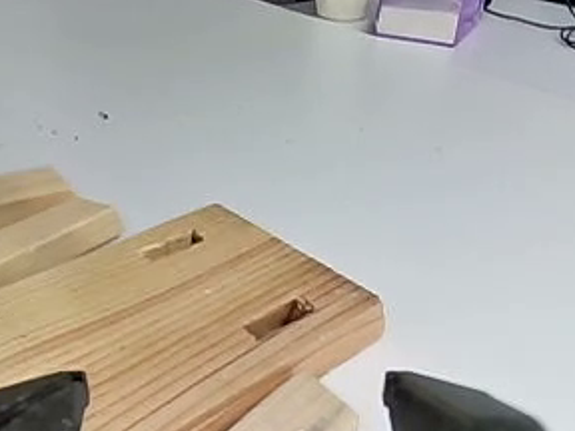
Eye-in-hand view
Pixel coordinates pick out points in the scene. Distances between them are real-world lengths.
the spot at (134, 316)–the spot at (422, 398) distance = 19.2 centimeters
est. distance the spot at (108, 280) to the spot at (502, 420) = 23.5 centimeters
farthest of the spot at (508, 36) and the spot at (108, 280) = The spot at (508, 36)
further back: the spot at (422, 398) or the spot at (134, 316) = The spot at (134, 316)
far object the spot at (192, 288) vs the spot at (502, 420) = The spot at (192, 288)
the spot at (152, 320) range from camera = 25.4 centimeters
